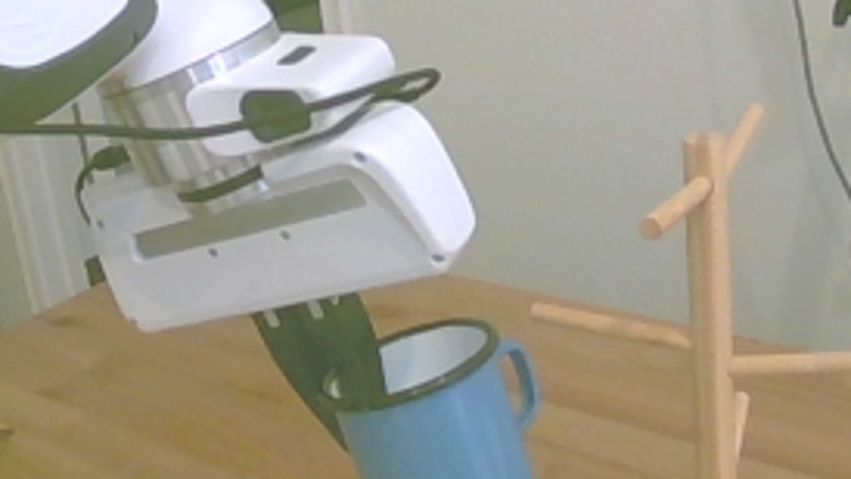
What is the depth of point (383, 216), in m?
0.532
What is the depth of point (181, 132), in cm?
53.3
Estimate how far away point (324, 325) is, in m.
0.579
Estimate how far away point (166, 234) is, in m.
0.597
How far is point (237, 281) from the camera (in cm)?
58.3
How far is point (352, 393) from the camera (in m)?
0.587
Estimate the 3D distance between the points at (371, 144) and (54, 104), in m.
0.129
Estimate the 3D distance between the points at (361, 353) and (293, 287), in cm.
5.0
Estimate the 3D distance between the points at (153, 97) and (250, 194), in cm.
6.7
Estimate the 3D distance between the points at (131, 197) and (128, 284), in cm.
5.1
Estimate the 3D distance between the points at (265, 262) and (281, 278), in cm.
1.0
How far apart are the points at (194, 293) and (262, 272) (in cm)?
4.6
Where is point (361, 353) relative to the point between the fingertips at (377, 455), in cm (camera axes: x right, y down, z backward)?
-0.7, -5.6, 2.1
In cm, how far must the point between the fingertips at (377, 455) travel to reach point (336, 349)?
6.7
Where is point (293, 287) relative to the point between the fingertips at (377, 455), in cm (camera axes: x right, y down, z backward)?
-3.8, -9.0, 3.9
